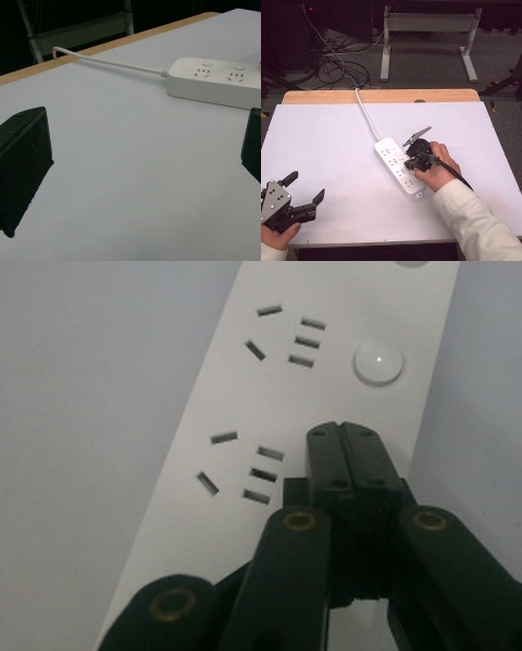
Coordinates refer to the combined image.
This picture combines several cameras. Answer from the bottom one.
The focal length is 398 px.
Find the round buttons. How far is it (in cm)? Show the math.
Position in the image: (378, 362)
Opposite edges: (355, 363), (402, 363)
Span in the image = 402 − 355 = 47 px
Real span ≈ 1.4 cm
Distance from the camera = focal length × real span ÷ span in the image = 398 × 1.4 ÷ 47 = 11.9 cm
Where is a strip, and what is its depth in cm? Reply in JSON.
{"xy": [292, 369], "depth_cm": 11.8}
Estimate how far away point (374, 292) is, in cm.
12.3
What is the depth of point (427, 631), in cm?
6.0
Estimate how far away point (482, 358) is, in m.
0.151
